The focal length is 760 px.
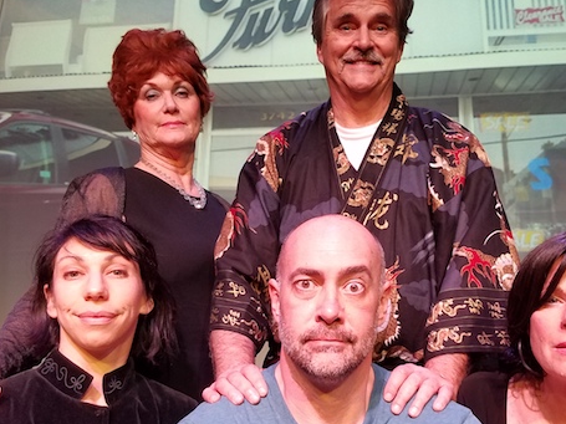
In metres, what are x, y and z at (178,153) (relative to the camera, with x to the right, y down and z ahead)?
(-0.26, -0.15, 1.95)

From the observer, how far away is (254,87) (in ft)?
10.7

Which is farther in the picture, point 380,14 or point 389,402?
point 380,14

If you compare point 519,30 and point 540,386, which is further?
point 519,30

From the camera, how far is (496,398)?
4.78 ft

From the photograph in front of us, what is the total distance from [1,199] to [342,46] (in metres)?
2.36

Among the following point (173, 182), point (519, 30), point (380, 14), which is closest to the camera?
point (380, 14)

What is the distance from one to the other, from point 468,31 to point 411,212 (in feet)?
5.84

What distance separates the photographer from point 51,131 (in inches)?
136

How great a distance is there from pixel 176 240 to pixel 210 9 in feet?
5.81

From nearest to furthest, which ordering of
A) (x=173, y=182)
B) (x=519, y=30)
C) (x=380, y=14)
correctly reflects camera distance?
(x=380, y=14) < (x=173, y=182) < (x=519, y=30)

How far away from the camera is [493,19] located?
10.3 feet

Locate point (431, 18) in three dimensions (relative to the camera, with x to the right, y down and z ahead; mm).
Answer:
(616, -806, 3168)

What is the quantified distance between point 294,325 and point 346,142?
60cm

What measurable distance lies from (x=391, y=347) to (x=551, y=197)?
1.72m

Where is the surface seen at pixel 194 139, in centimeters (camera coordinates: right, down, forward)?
(-22, -18, 198)

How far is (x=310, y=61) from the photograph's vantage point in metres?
3.25

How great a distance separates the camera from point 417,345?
5.13 ft

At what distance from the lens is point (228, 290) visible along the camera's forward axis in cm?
160

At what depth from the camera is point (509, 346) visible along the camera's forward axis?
1.51 m

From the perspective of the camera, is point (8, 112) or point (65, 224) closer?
point (65, 224)

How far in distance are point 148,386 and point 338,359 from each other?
0.48 m

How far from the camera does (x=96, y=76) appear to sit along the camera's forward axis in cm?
343
